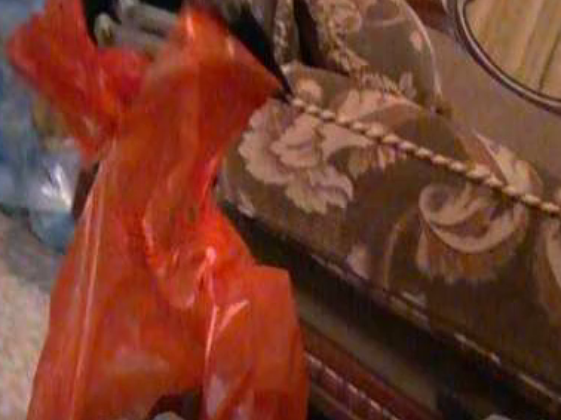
Please determine how far apart the spot at pixel (486, 204) and the spot at pixel (359, 18) are. Report lengths in metres. Return JSON. Answer: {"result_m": 0.351}
So how far away from us is the spot at pixel (382, 293) in this picture? Report lengths in metres. Return JSON. Answer: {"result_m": 0.669}
From the spot at pixel (15, 302), how far is the spot at pixel (543, 27)? Report lengths in metres. Return JSON. Answer: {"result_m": 2.025}
I need to know which is nearer the camera, the spot at pixel (486, 204) or the spot at pixel (61, 54). Return JSON. Answer: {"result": "spot at pixel (486, 204)"}
Checking: how far is the spot at pixel (14, 178) from my camera right now? Report lengths in metres. Return JSON. Answer: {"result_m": 1.096}
hey which is further back, the spot at pixel (359, 18) or the spot at pixel (543, 27)
Return JSON. Answer: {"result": "spot at pixel (543, 27)"}
Report the point-to-point distance between the spot at pixel (61, 54) and the spot at pixel (14, 178). Report lengths in metres. Return JSON. Answer: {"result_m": 0.238}
What depth would a depth sensor at the camera report for the spot at pixel (15, 302)? Report lengths in metres. Return JSON. Answer: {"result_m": 0.818}
